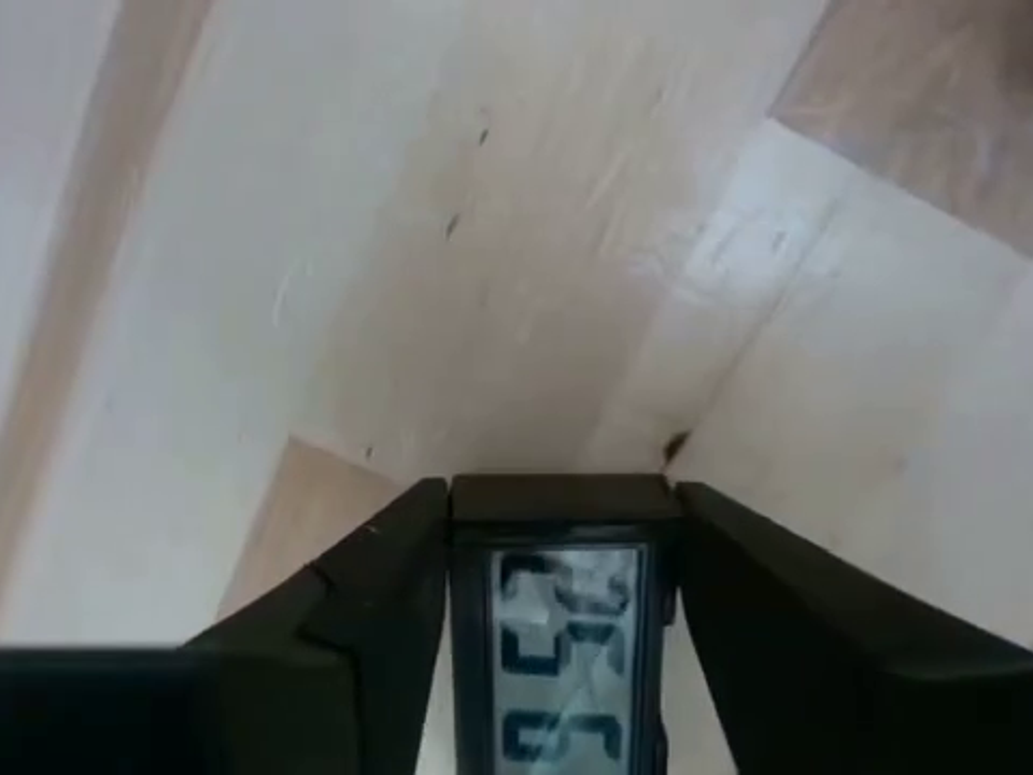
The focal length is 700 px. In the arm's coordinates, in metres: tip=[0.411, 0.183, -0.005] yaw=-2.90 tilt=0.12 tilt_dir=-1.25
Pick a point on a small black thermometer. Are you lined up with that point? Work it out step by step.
Small black thermometer: at (564, 590)
Where the gripper would land: (564, 510)
Offset right in the image ≈ 0.000 m
Offset up in the image ≈ -0.005 m
Image right, in the arm's axes = (cos(yaw), sin(yaw)) = (cos(-2.90), sin(-2.90)) = (-0.971, -0.239)
Image up, in the arm's axes = (-sin(yaw), cos(yaw)) = (0.239, -0.971)
Move = offset right · image right + offset up · image up = 0.000 · (-0.971, -0.239) + (-0.005) · (0.239, -0.971) = (-0.001, 0.005) m
Goal = tip + move = (0.411, 0.183) + (-0.001, 0.005) = (0.410, 0.188) m
Length of the move = √((-0.001)² + 0.005²) = 0.005 m
Lined up (within 0.02 m)? 0.005 < 0.02, so yes
